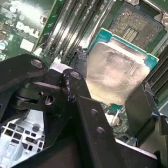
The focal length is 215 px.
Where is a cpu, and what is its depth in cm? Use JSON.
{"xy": [116, 70], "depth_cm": 14.3}
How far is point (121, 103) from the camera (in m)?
0.16
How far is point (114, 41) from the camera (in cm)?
13.6
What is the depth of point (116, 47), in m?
0.14
